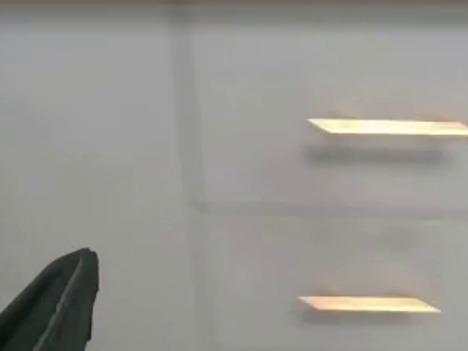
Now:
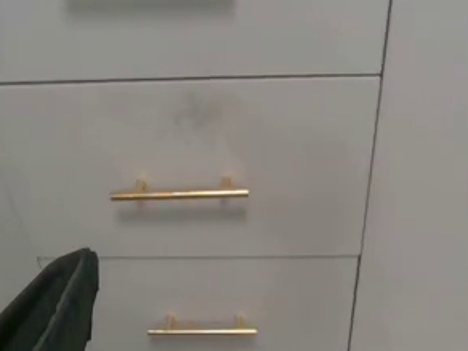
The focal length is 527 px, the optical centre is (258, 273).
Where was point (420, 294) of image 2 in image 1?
out of view
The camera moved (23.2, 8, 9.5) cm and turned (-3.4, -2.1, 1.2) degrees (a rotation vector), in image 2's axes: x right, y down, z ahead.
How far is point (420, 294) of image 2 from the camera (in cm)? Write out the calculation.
Same point in image 1: out of view, so can't triangulate
Estimated depth ≈ 73.2 cm
